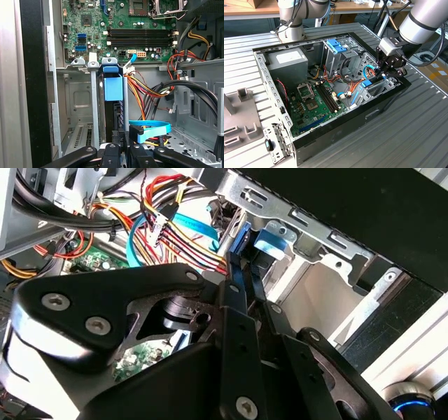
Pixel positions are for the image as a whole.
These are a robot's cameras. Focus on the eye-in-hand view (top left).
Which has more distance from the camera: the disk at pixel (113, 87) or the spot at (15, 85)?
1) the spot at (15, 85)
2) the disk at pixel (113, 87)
1) the spot at (15, 85)
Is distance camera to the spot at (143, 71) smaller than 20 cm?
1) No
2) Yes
1) No
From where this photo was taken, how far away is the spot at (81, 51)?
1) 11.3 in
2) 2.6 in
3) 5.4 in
1) 11.3 in
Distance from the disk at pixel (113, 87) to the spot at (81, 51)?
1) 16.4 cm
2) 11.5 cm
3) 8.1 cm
1) 16.4 cm
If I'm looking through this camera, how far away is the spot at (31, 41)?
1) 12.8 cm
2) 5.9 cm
1) 12.8 cm
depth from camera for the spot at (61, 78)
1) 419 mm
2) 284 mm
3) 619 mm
2) 284 mm
